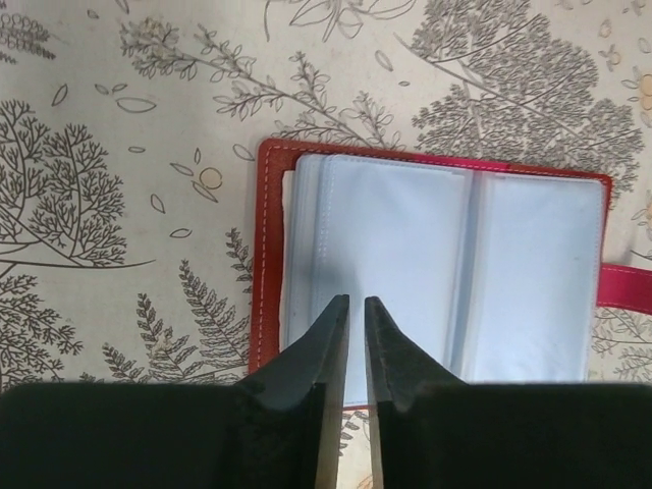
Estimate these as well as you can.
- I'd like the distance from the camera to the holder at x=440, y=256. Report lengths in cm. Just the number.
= 16.7
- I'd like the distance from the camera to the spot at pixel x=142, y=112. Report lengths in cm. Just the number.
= 14.7
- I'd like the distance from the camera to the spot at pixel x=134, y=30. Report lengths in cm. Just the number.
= 14.3
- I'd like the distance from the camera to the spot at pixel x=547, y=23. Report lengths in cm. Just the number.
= 17.6
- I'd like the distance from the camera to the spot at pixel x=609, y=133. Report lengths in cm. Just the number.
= 19.2
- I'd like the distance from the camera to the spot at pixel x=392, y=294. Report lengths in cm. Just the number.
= 16.5
